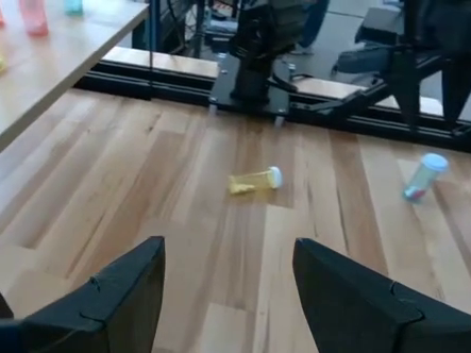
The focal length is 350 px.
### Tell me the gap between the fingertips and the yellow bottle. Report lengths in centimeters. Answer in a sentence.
From the end effector fingertips to the yellow bottle it is 31.7cm.

